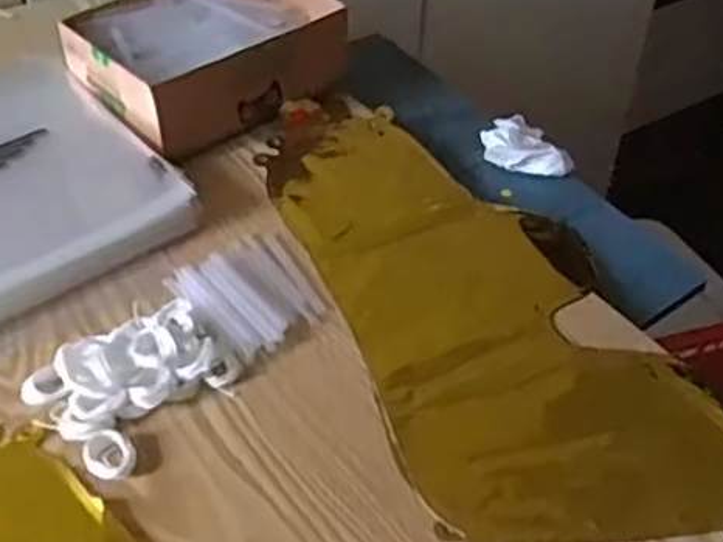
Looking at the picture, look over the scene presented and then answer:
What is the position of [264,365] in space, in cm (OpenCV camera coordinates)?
(-5.7, 5.5, 55.6)

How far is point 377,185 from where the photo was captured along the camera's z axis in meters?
0.679

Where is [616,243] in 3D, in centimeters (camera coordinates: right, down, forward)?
(20.1, -2.2, 70.3)

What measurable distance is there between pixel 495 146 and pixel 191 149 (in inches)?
9.19

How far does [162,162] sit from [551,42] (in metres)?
1.103

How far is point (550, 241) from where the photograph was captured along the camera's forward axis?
25.56 inches

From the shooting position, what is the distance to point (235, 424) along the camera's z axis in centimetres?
52.9

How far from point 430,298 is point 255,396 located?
0.128 m

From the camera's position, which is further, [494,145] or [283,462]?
[494,145]

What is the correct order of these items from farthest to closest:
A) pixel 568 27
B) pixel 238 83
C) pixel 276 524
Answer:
pixel 568 27, pixel 238 83, pixel 276 524

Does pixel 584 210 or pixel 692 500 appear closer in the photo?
pixel 692 500

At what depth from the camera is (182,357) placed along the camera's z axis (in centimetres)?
54.0

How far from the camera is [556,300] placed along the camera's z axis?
1.954 feet

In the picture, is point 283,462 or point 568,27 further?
point 568,27

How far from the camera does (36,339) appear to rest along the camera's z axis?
568mm

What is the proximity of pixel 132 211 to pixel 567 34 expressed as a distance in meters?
1.143

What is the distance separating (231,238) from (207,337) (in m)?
0.108

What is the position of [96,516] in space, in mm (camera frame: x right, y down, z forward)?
(-131, 122, 484)

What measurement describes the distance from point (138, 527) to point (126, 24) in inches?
15.36

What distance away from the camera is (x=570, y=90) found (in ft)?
5.261

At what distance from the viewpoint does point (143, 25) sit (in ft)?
2.312

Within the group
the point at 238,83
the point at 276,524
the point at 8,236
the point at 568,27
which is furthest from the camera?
the point at 568,27

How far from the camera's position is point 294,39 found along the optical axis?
28.47 inches
